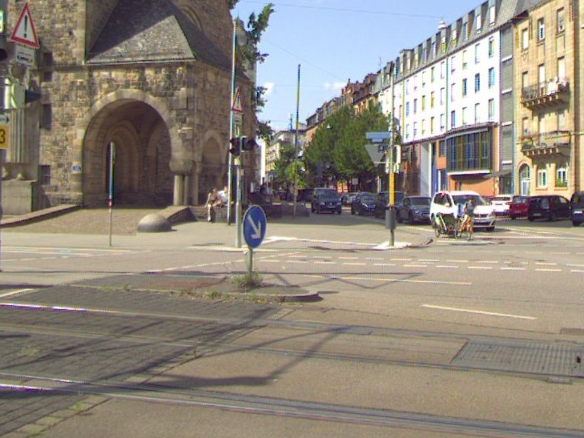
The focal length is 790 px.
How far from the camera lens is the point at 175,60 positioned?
33.8 metres

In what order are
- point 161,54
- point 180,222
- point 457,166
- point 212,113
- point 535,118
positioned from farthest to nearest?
point 457,166 > point 535,118 > point 212,113 > point 161,54 > point 180,222

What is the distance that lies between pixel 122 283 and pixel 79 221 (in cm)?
2015

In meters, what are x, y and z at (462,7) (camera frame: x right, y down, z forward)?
(17.24, -20.47, 77.92)

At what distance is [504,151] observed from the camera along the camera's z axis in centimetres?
6829

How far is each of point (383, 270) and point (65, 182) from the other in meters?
24.7

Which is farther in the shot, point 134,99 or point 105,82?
point 134,99

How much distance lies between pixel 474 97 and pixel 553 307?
6773 cm

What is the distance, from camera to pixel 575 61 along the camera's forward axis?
54390 millimetres

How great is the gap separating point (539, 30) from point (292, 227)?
3938cm

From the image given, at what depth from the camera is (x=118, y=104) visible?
37336mm

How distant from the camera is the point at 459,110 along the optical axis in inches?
3116

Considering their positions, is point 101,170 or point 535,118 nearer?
point 101,170

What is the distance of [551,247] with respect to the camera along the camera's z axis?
21.8 meters

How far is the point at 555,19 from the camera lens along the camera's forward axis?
56854 mm

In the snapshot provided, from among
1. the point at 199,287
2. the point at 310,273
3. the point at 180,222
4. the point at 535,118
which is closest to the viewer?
the point at 199,287

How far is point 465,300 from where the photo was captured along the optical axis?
1021cm

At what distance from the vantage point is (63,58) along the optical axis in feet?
116

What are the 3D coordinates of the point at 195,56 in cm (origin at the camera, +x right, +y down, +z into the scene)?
(-415, -677, 3370)

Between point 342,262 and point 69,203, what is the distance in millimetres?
21856

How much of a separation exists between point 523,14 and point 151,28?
38.1 metres

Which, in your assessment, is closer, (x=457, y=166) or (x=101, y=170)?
(x=101, y=170)

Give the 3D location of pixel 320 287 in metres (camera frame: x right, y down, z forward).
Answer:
(0.41, 0.92, 11.42)
